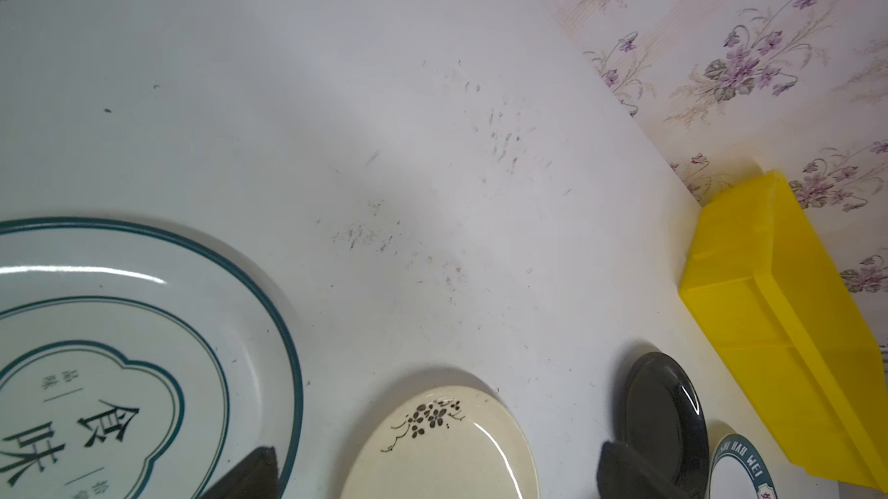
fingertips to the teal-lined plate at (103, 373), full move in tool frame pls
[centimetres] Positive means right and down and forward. (-15.8, 2.2, 6.1)
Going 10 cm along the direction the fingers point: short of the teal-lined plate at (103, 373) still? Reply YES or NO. NO.
